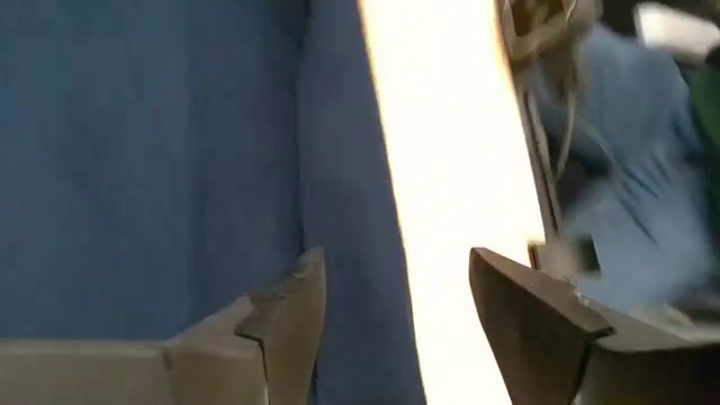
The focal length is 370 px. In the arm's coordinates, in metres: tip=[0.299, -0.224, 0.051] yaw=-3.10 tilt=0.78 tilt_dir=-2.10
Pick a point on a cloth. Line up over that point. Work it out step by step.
Cloth: at (194, 164)
Where the gripper would land: (322, 285)
Gap right in the image ≈ -0.057 m
Gap up in the image ≈ 0.046 m
Image right, in the arm's axes = (cos(yaw), sin(yaw)) = (cos(-3.10), sin(-3.10)) = (-0.999, -0.042)
Image up, in the arm's axes = (-sin(yaw), cos(yaw)) = (0.042, -0.999)
Move = gap right * image right + gap up * image up = -0.057 * (-0.999, -0.042) + 0.046 * (0.042, -0.999) = (0.059, -0.044) m
Target = tip + move = (0.299, -0.224) + (0.059, -0.044) = (0.358, -0.268) m
Distance to move = sqrt(0.059^2 + (-0.044)^2) = 0.074 m
Lined up already (within 0.02 m)? 0.074 >= 0.02, so no
